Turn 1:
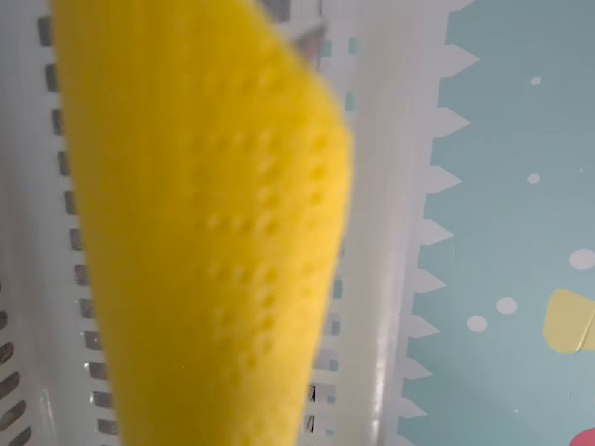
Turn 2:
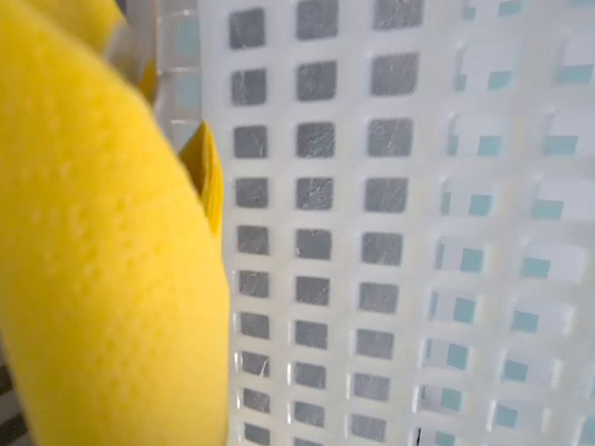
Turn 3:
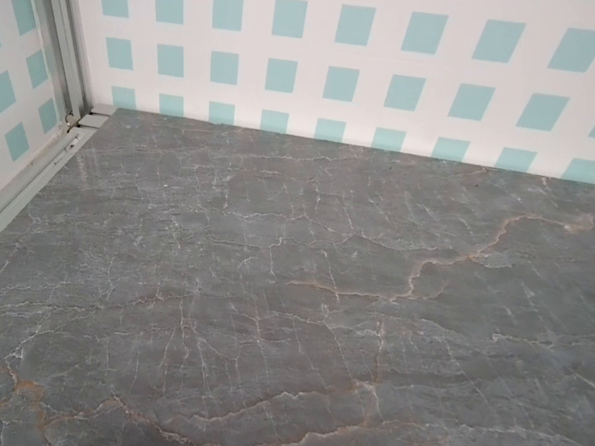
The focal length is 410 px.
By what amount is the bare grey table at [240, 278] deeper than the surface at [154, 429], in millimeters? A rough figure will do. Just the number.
84
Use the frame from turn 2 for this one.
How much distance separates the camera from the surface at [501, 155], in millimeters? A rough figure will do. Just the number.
83
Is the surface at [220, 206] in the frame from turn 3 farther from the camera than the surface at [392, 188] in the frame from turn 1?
Yep.
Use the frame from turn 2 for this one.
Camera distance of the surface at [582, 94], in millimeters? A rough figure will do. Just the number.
78
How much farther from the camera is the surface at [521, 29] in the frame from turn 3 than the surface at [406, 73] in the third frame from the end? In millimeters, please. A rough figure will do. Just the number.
309
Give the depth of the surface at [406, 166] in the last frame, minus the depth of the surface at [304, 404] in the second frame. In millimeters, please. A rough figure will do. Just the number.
299
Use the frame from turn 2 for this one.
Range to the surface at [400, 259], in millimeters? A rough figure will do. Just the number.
91
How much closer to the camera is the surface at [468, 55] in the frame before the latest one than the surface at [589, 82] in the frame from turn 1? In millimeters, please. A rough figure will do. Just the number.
402
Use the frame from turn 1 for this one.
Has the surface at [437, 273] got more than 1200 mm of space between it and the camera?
Nope.
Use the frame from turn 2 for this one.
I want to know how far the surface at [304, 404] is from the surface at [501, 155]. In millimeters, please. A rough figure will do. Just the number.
67
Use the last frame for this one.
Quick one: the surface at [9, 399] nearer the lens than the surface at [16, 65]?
Yep.
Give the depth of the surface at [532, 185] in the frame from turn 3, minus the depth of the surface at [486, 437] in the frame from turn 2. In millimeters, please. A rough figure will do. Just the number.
315
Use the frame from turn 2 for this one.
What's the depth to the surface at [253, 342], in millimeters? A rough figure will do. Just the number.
103
